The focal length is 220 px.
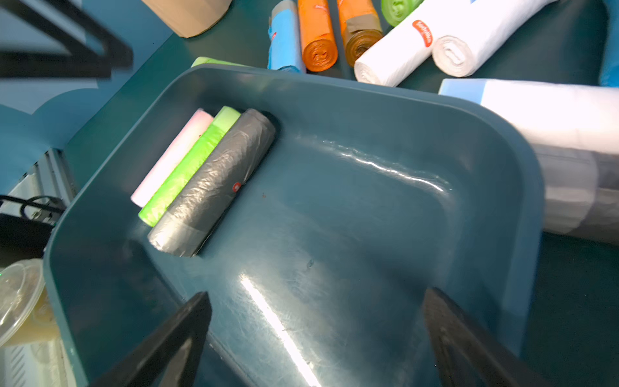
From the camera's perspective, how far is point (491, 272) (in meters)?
0.11

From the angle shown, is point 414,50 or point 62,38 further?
point 414,50

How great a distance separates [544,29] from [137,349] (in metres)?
0.36

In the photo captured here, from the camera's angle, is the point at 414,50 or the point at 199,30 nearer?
the point at 414,50

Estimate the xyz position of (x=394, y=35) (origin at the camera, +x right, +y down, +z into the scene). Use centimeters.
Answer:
(8.5, -14.8, 21.3)

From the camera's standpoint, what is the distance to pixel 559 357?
0.13 meters

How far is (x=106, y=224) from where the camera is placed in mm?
252

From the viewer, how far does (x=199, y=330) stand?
0.09 m

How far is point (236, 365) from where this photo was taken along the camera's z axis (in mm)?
182

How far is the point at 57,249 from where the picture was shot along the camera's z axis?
0.21 meters

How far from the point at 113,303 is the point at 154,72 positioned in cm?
48.1

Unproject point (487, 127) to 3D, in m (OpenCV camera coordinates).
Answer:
(0.097, -0.034, 0.118)

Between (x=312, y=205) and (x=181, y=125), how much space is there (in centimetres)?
20.7

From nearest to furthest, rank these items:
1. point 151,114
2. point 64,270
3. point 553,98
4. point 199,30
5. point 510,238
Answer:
1. point 510,238
2. point 553,98
3. point 64,270
4. point 151,114
5. point 199,30

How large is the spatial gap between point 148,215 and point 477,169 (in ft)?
0.97

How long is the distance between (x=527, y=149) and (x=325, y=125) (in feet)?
0.48

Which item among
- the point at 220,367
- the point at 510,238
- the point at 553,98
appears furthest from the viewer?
the point at 220,367

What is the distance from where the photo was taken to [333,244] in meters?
0.19

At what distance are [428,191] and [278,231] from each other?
13.8cm

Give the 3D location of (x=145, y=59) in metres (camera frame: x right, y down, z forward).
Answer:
(-0.406, -0.309, 0.524)

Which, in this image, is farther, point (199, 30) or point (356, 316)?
point (199, 30)

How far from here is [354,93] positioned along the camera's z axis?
0.525 feet

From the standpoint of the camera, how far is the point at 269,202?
232 millimetres
